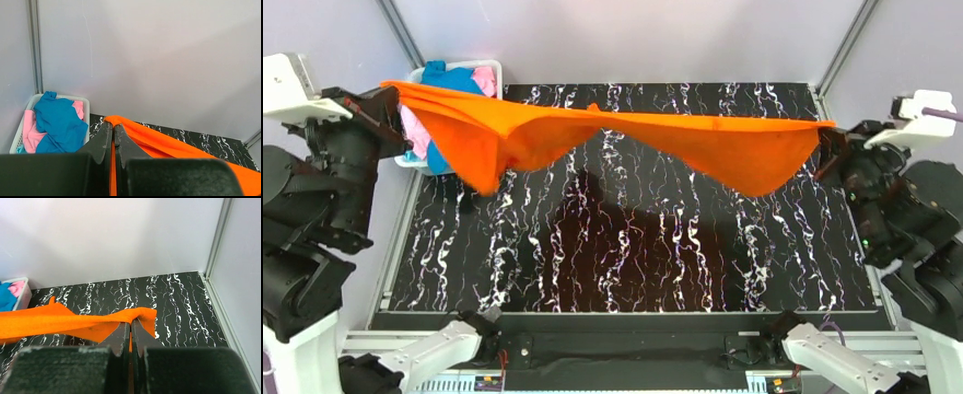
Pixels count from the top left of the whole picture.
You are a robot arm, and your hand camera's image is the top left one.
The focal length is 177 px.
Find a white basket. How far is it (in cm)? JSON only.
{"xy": [85, 110], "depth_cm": 81.2}
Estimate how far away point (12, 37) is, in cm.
54.2
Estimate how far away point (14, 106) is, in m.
0.643
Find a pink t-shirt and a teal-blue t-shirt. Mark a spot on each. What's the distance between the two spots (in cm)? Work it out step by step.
Pink t-shirt: at (29, 133), depth ~ 63.9 cm
Teal-blue t-shirt: at (59, 123), depth ~ 67.1 cm
Gap across the image ~ 10.6 cm
Depth gap = 67.1 - 63.9 = 3.2 cm
Straight-line distance = sqrt(gap across the image**2 + depth gap**2) = sqrt(10.6**2 + 3.2**2) = 11.1 cm
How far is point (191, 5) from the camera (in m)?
0.587
